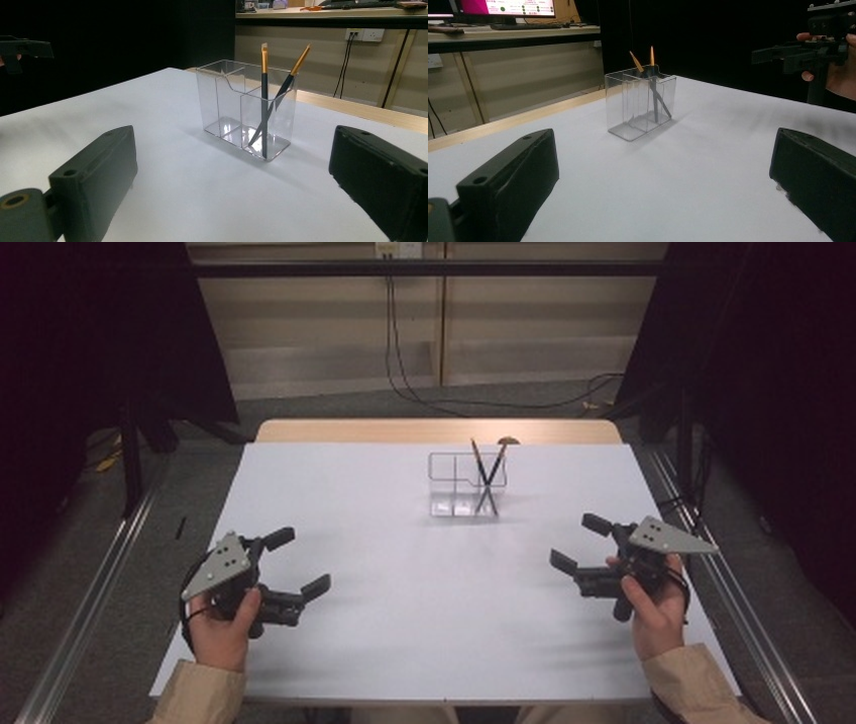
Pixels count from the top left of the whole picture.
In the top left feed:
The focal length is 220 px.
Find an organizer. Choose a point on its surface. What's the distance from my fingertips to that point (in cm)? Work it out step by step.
Where the fingertips would meet: at (230, 137), depth ≈ 11.2 cm
Organizer: at (226, 106), depth ≈ 28.9 cm
Forward = object depth − fingertip depth = 28.9 − 11.2 = 17.7 cm
Right of the fingertips ≈ 0.9 cm
Down from the fingertips ≈ -2.8 cm
Straight-line distance = √(forward² + right² + down²) = √(17.7² + 0.9² + (-2.8)²) = 17.9 cm
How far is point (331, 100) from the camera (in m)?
0.462
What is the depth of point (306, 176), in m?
0.252
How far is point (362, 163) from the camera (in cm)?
7.8
